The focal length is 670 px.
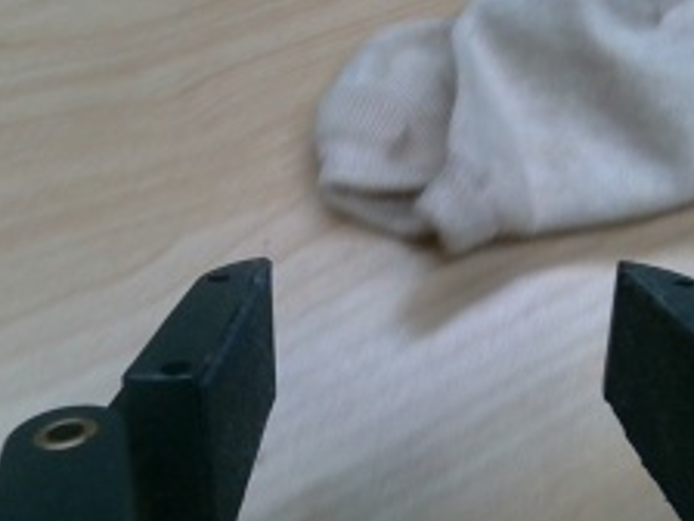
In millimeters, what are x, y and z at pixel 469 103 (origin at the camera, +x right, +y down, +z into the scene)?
(29, -36, 155)

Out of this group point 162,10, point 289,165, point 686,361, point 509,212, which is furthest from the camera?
point 162,10

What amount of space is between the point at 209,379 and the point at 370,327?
0.08 meters

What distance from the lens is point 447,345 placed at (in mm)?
143

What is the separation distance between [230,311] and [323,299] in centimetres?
6.4

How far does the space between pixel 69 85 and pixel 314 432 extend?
0.393ft

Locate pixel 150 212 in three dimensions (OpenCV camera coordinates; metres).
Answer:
(-0.047, -0.011, 0.162)

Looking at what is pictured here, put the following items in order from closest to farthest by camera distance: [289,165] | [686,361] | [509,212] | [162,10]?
[686,361] → [509,212] → [289,165] → [162,10]

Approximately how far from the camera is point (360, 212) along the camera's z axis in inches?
6.40

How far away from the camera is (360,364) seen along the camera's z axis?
14.0 cm

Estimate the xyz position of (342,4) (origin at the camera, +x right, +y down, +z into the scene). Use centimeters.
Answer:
(-0.1, -8.0, 21.1)

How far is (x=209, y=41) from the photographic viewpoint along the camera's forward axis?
0.651ft

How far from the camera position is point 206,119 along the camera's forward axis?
180 millimetres

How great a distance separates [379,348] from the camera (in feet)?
0.47

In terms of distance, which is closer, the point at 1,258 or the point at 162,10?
the point at 1,258

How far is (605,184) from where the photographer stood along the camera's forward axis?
15.6 cm

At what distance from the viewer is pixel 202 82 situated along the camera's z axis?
188mm

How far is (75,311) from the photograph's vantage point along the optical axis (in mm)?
146

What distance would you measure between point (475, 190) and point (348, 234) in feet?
0.10

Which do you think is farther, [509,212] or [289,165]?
[289,165]

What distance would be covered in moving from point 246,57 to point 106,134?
0.151 feet

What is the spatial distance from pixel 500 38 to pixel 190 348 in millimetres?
119

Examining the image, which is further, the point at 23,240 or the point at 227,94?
the point at 227,94
